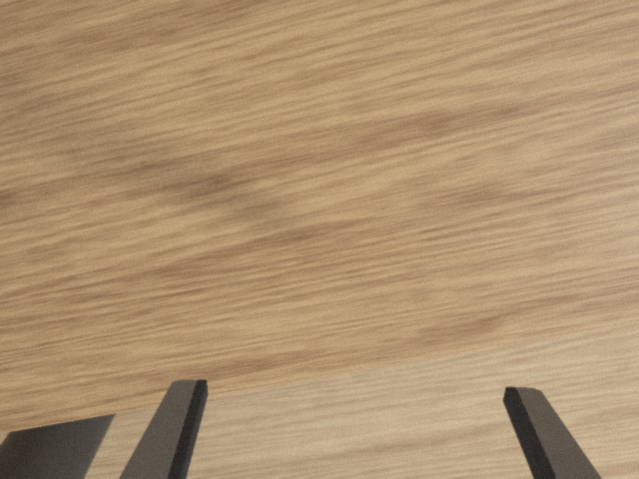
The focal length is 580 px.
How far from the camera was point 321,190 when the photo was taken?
0.535ft

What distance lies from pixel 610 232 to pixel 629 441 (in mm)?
1067

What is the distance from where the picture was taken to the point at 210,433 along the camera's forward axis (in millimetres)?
1069

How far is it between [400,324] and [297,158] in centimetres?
6.3

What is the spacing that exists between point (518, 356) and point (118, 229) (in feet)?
3.00

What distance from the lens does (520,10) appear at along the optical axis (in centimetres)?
14.0

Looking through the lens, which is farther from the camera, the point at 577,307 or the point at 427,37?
the point at 577,307

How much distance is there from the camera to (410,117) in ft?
0.50

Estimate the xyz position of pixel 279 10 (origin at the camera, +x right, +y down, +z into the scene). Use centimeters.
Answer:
(-1.0, -5.7, 14.2)

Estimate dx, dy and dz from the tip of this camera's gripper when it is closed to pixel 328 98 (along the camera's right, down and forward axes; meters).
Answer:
(-0.006, -0.072, 0.016)

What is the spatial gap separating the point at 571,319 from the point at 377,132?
0.09 metres

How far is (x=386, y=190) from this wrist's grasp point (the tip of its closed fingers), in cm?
5.7

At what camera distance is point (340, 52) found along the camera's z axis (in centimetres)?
14.6

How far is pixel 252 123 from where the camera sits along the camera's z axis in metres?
0.15

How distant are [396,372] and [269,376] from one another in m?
0.83

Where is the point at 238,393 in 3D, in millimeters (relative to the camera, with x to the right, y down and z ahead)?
(-145, 274, 1024)

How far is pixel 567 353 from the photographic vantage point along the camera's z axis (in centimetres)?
96.3

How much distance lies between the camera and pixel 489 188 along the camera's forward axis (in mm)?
161

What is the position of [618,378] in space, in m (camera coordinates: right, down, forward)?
(0.510, 0.238, 0.983)

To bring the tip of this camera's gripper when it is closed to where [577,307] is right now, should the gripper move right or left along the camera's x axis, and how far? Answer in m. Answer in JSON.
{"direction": "right", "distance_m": 0.071}

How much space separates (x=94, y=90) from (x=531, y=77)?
11.4 centimetres

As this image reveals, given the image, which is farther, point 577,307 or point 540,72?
point 577,307

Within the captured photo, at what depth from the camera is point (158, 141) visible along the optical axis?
15.8cm
